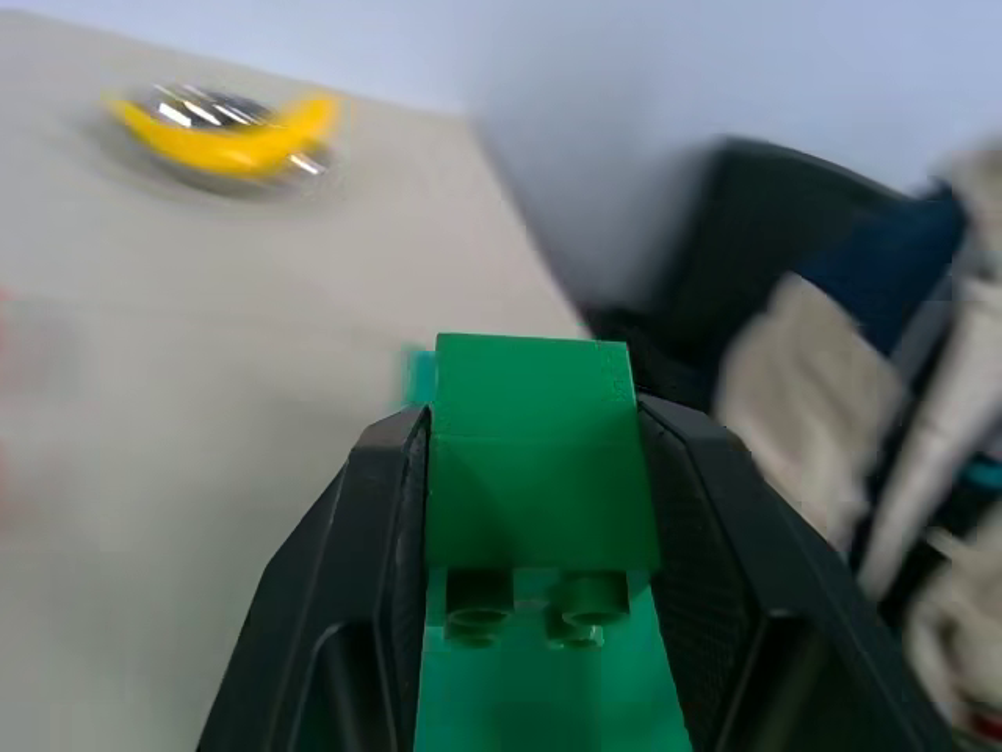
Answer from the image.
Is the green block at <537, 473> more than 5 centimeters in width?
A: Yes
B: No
B
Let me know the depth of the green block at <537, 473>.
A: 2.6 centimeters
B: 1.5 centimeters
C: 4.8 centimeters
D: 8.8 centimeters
D
